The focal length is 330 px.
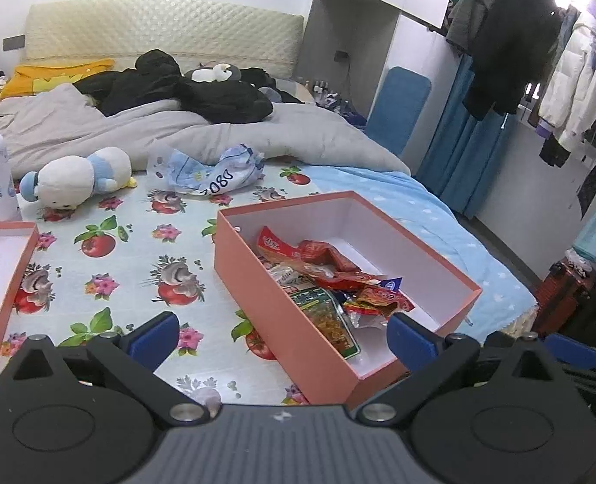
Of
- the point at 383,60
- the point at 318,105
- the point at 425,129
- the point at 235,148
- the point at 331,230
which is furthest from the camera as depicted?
the point at 425,129

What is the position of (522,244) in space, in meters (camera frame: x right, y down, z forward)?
(1.670, 0.024, 2.009)

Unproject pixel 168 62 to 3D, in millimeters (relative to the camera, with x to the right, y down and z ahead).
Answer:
(-515, -724, 1095)

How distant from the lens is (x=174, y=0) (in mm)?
1449

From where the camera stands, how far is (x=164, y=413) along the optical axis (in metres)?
0.06

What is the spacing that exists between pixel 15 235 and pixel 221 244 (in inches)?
17.19

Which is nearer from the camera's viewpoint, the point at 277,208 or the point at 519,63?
the point at 277,208

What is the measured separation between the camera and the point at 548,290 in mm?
1334

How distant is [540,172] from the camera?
1.77 m

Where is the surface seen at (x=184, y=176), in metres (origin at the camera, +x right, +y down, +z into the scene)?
(-0.275, -0.160, 0.749)

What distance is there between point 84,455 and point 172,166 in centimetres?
78.4

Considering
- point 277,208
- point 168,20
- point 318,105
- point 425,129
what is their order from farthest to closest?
point 425,129, point 318,105, point 168,20, point 277,208

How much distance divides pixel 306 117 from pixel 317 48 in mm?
1222

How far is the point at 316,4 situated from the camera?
1788 mm

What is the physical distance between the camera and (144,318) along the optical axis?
0.43 meters

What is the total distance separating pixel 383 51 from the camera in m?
1.81

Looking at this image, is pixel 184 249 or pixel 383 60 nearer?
pixel 184 249

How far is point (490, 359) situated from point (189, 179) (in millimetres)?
762

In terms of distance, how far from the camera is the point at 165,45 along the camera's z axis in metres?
1.59

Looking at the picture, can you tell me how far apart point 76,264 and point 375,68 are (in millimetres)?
2069

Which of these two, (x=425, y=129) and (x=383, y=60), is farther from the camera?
(x=425, y=129)

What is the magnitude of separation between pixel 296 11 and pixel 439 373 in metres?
2.39

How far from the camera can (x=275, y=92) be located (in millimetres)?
1457
